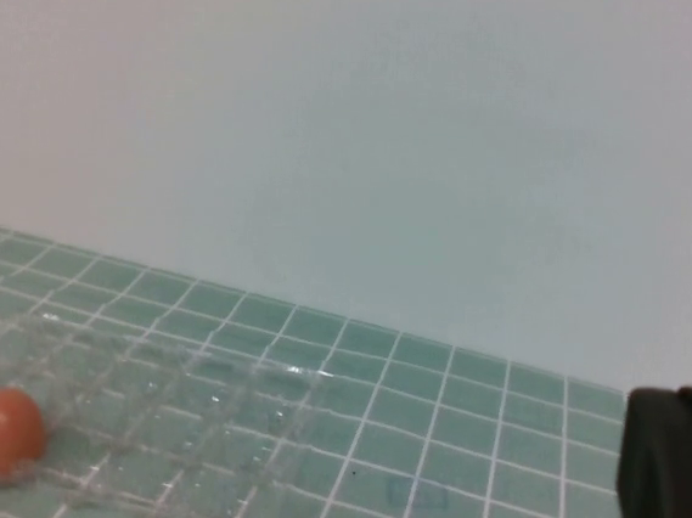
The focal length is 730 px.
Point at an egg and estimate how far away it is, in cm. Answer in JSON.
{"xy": [22, 429], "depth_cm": 43.0}
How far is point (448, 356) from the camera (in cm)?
60.3
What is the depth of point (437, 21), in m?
0.503
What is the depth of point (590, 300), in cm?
57.3
